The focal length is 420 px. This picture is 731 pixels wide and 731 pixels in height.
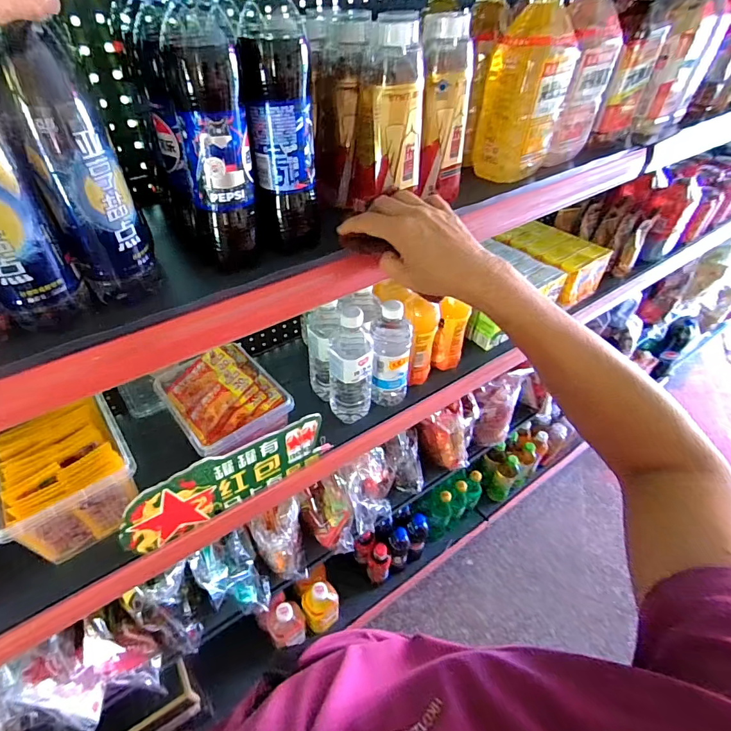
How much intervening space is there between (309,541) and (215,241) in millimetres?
762

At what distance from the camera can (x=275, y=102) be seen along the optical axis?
1.170 feet

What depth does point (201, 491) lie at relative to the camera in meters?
0.54

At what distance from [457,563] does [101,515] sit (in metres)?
1.32

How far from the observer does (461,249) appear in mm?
385

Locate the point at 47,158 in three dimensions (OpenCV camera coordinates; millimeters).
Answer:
(-233, -151, 282)

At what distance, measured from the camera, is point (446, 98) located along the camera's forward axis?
0.45 meters

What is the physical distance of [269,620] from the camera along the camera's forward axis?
1105 mm

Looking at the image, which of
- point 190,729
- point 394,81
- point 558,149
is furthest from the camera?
point 190,729

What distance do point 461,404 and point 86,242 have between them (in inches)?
32.36

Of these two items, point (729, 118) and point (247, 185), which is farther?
point (729, 118)

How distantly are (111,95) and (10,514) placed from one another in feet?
1.69

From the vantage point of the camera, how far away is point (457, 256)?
38.6 centimetres

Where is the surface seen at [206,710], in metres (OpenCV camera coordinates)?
(-0.417, 0.895, 1.052)

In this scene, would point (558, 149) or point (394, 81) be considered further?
point (558, 149)

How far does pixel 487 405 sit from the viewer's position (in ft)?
3.58

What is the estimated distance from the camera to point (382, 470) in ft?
2.86

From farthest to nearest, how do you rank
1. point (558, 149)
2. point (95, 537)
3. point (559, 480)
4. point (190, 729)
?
point (559, 480) → point (190, 729) → point (558, 149) → point (95, 537)

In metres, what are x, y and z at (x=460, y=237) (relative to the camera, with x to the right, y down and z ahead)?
(0.083, -0.116, 0.392)

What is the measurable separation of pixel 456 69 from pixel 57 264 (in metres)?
0.43

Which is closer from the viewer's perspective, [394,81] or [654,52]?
[394,81]

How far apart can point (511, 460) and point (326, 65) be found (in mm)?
1331

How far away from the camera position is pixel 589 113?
2.016 feet
